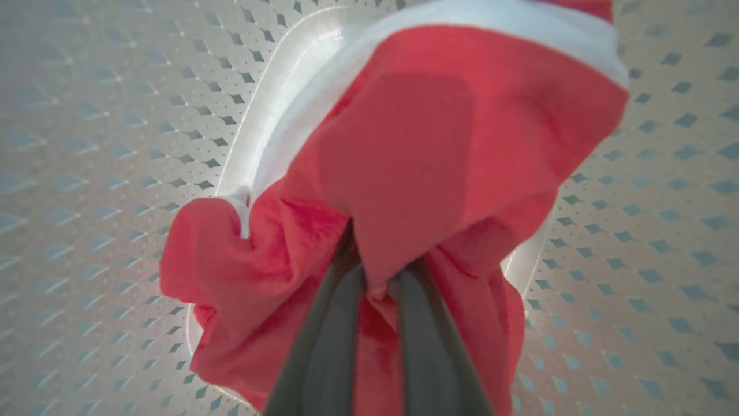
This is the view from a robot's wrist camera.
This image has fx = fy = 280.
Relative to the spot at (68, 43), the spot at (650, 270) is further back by 4.6 centimeters.
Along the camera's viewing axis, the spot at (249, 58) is 12.9 centimeters out.
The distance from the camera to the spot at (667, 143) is 11.4 centimeters.
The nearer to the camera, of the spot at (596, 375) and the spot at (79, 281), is the spot at (79, 281).
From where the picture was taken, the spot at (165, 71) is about 9.6 centimeters away.
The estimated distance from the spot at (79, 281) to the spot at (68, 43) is 7.7 centimeters.
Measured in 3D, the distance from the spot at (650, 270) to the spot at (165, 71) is 20.4 centimeters.
